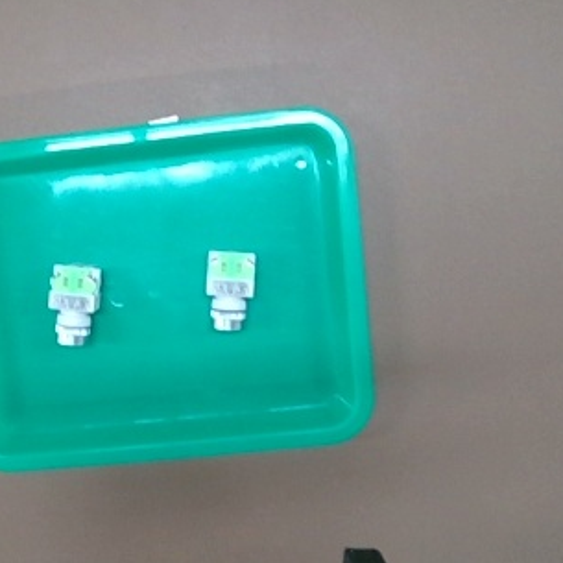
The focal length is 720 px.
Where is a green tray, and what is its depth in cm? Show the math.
Pixel: (133, 202)
Edge pixels: (137, 126), (168, 458)
Apparent span = √((168 − 137)² + (458 − 126)²) = 333 px
True span ≈ 26.6 cm
Distance = focal length × true span ÷ apparent span = 720 × 26.6 ÷ 333 = 57.5 cm
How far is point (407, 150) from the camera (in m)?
0.568
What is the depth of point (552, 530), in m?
0.605
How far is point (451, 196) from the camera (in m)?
0.571
